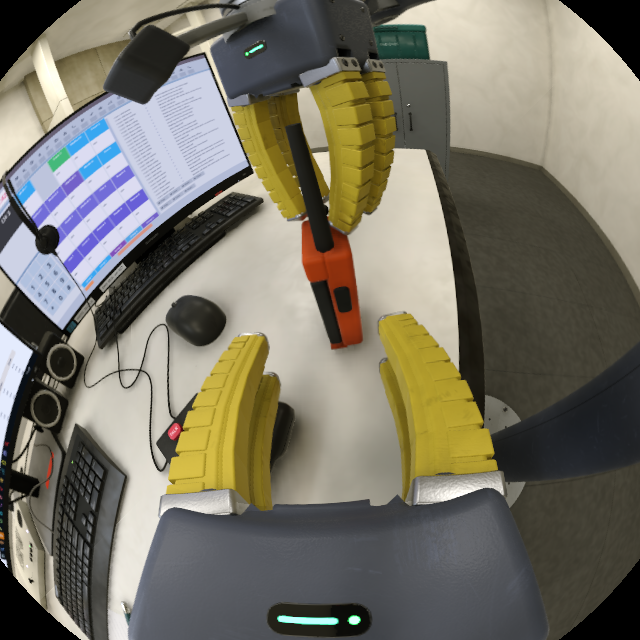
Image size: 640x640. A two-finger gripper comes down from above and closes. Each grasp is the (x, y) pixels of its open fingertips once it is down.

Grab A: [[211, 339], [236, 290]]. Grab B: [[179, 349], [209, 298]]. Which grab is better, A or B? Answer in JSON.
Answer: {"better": "B", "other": "slips"}

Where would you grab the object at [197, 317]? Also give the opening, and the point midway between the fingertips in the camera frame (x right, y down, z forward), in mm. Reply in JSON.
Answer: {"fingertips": [[178, 347], [215, 298]], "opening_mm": 87, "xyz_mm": [-168, 3, 299]}

